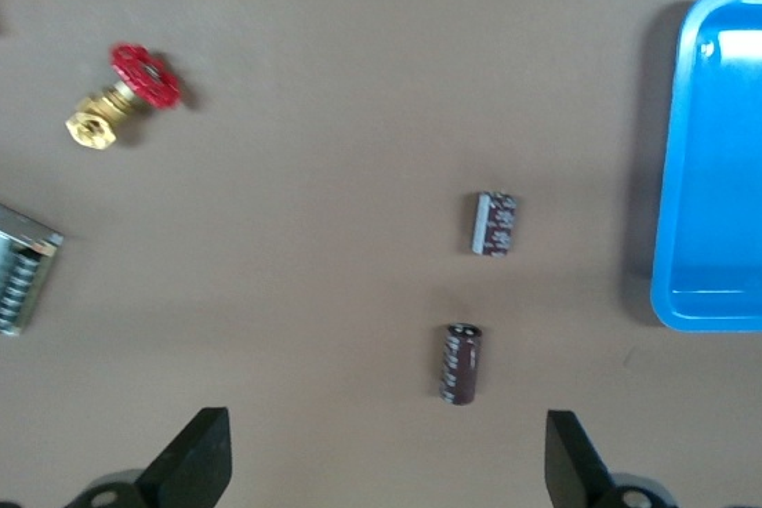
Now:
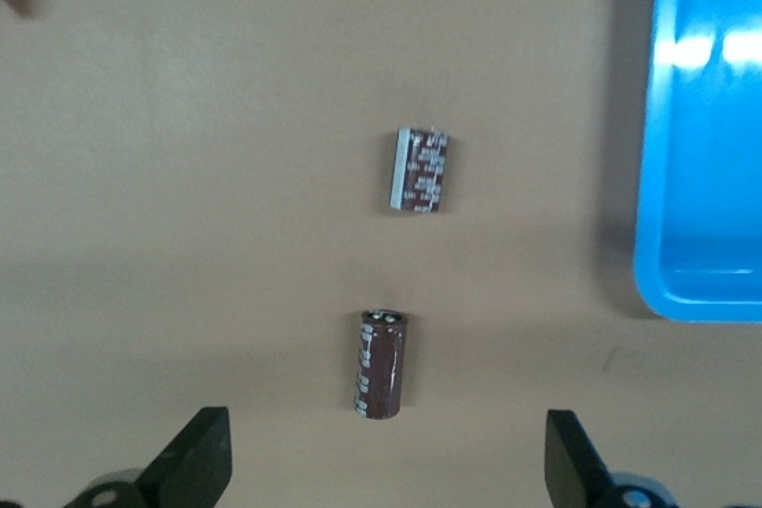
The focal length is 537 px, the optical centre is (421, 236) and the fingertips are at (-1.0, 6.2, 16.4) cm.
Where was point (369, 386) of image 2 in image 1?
[455, 381]
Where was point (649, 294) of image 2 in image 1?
[661, 312]
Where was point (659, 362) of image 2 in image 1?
[665, 358]
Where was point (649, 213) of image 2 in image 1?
[663, 248]
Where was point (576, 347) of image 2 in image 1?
[603, 348]
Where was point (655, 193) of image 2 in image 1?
[668, 233]
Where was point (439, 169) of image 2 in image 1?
[510, 225]
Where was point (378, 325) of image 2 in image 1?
[462, 337]
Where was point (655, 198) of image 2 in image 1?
[668, 236]
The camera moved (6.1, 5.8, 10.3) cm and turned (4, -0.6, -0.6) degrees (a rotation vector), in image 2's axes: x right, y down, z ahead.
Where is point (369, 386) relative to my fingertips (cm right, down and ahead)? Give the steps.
In image 1: (455, 381)
Lens distortion: small
Corrected for the turn = (455, 381) rotated by (-4, 0.6, 0.6) degrees = (460, 423)
Parallax in x = 460 − 369 = 91 px
Pixels from centre = 460 − 421 = 39 px
Depth = (focal length × move right − pixels from centre × move ahead) ÷ parallax = (537 × 6.1 − 39 × 10.3) ÷ 91 = (3275.7 − 401.7) ÷ 91 = 2874 ÷ 91 = 31.6 cm
Right of the camera = (x − centre x) × depth ÷ focal length = (369 − 421) × 31.6 ÷ 537 = -3.1 cm
Down from the camera = (y − centre y) × depth ÷ focal length = (386 − 236) × 31.6 ÷ 537 = 8.8 cm
Offset = (right, down, depth) − fingertips = (-3.1, 8.8, 31.6) − (-1.0, 6.2, 16.4) = (-2.1, 2.6, 15.2) cm
Is that point where the fingertips would close? no
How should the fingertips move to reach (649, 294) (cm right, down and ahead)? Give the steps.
In image 1: (661, 312)
Lens distortion: small
Corrected for the turn = (661, 312) rotated by (-4, 0.6, 0.6) degrees = (670, 354)
Parallax in y = 354 − 294 = 60 px
Pixels from centre = 354 − 236 = 118 px
Depth = (focal length × move down − pixels from centre × move ahead) ÷ parallax = (537 × 5.8 − 118 × 10.3) ÷ 60 = (3114.6 − 1215.4) ÷ 60 = 1899.2 ÷ 60 = 31.7 cm
Right of the camera = (x − centre x) × depth ÷ focal length = (649 − 421) × 31.7 ÷ 537 = 13.5 cm
Down from the camera = (y − centre y) × depth ÷ focal length = (294 − 236) × 31.7 ÷ 537 = 3.4 cm
Offset = (right, down, depth) − fingertips = (13.5, 3.4, 31.7) − (-1.0, 6.2, 16.4) = (14.5, -2.8, 15.3) cm
Is that point where the fingertips would close? no
